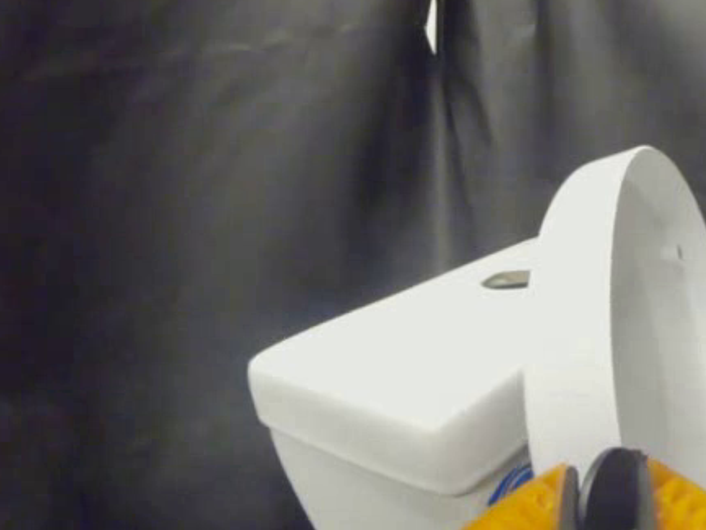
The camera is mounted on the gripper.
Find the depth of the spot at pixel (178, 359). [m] about 0.489 metres
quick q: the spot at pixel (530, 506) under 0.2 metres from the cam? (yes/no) yes
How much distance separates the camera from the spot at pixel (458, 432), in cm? about 16.7 centimetres
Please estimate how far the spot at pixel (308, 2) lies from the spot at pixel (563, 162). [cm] about 41.8 centimetres
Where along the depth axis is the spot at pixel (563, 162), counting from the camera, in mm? about 676 millimetres
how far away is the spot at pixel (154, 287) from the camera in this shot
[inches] about 19.1 inches
